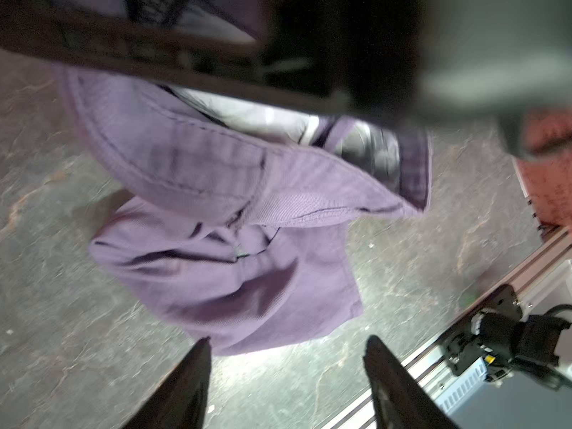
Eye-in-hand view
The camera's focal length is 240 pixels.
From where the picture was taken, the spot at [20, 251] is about 0.285 meters away.
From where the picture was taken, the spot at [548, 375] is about 0.322 meters away.
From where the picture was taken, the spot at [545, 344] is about 0.322 meters away.
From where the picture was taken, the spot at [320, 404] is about 0.368 meters away.
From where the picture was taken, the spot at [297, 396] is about 0.360 meters away.
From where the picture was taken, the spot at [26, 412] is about 0.279 meters away.
